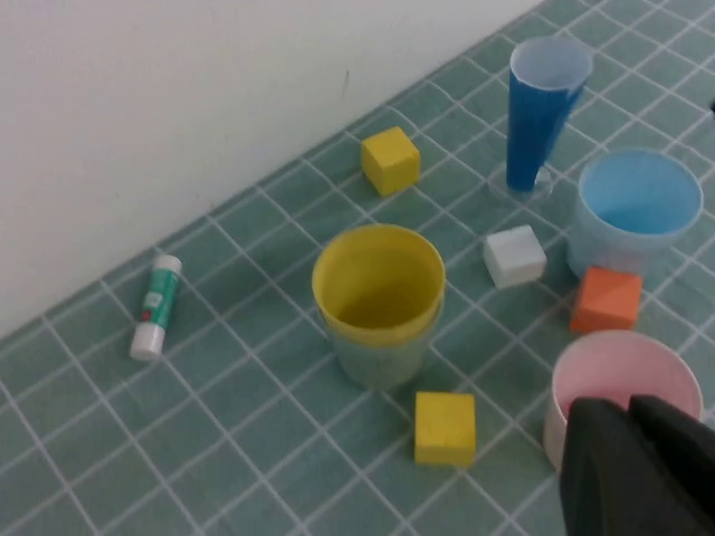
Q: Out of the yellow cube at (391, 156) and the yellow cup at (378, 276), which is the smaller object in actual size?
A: yellow cube
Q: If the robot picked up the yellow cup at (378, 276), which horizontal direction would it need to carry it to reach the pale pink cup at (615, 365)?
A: right
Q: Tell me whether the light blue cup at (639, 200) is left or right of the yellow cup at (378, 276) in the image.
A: right
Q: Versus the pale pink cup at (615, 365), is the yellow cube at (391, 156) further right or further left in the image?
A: left
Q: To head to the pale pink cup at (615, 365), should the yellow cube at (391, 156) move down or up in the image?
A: down
